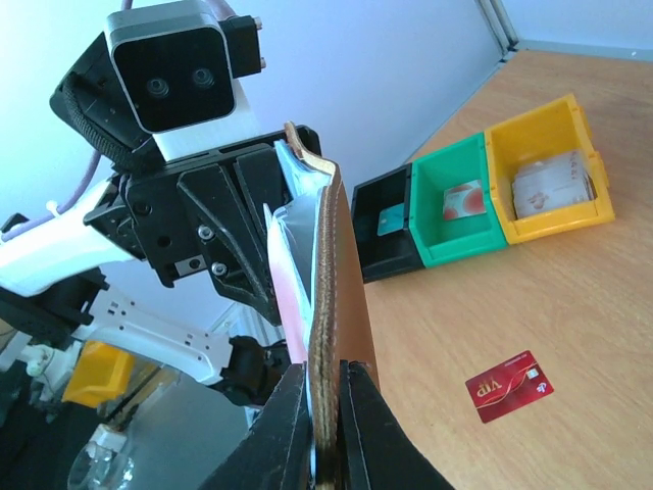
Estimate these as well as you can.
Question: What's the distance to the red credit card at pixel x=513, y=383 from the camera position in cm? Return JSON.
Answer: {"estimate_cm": 45.2}

